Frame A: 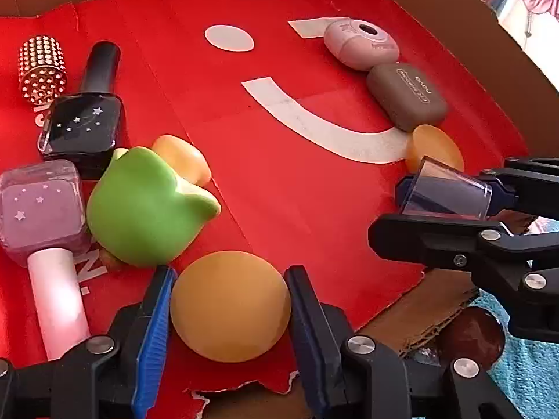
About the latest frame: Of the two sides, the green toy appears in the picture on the left.
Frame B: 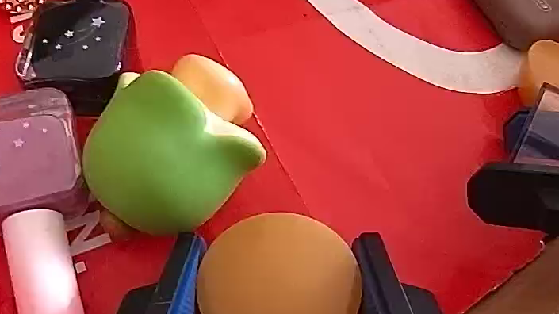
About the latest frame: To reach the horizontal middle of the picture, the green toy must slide right.
